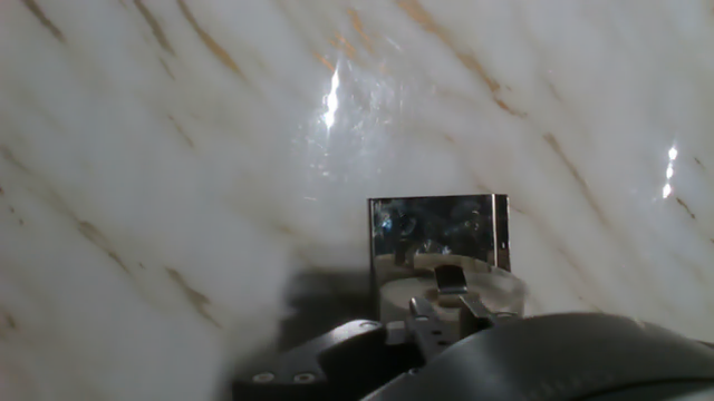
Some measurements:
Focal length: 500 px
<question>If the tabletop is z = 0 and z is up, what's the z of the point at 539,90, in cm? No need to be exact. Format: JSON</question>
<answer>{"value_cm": 0}</answer>
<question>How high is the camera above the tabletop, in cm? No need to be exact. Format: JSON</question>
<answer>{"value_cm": 37}</answer>
